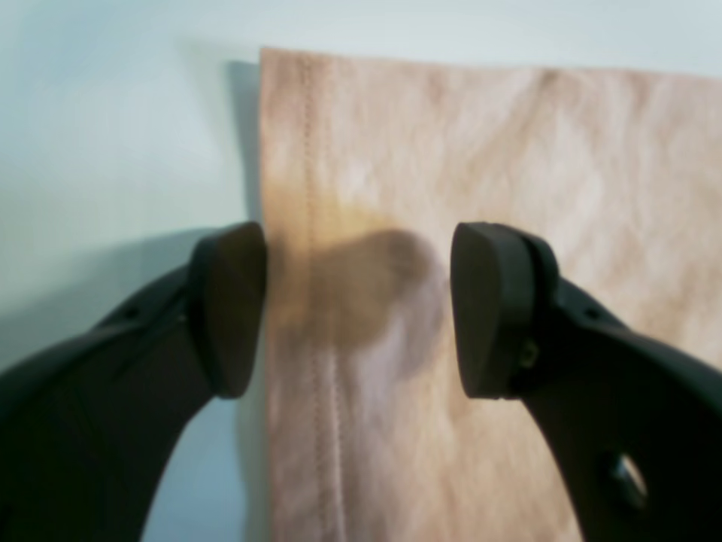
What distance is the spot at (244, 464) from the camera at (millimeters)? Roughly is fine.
approx. 120 mm

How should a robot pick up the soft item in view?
Pinch it gently near an edge.

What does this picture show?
Two dark gripper fingers are positioned over a piece of peach-beige fabric with a stitched edge, lying on a pale bluish surface.

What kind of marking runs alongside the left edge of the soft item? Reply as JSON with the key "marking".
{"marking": "line of stitching"}

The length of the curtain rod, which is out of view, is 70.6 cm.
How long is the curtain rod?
The curtain rod is 70.6 cm long.

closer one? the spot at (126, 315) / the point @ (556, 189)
the spot at (126, 315)

